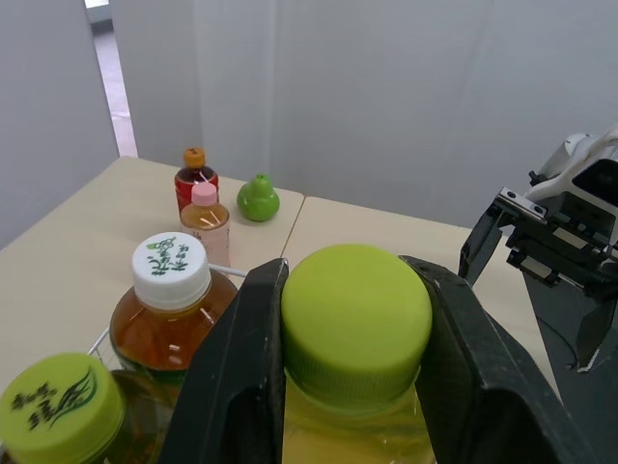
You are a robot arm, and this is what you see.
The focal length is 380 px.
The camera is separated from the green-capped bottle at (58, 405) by 11.0 cm.
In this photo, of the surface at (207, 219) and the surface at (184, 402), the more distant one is the surface at (207, 219).
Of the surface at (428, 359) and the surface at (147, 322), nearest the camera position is the surface at (428, 359).
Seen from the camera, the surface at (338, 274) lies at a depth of 8.1 cm.
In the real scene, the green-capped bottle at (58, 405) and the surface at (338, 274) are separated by 9.5 cm, point to point.
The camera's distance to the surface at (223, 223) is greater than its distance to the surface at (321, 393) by 39.7 cm.
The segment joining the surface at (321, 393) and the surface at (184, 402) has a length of 2.7 cm.
